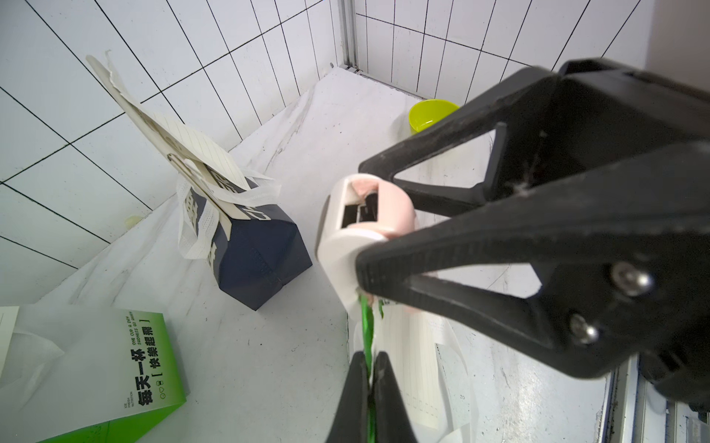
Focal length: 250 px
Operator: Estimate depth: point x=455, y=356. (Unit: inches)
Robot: Maybe 12.5 inches.
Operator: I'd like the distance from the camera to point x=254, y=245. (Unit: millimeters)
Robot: Around 255 millimeters.
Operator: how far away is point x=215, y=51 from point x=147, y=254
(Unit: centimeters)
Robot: It's about 33.8 centimeters.
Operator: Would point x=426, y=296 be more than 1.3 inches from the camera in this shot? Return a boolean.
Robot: true
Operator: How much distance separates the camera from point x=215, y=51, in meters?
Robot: Its depth is about 0.432 meters.
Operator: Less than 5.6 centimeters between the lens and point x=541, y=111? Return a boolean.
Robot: false
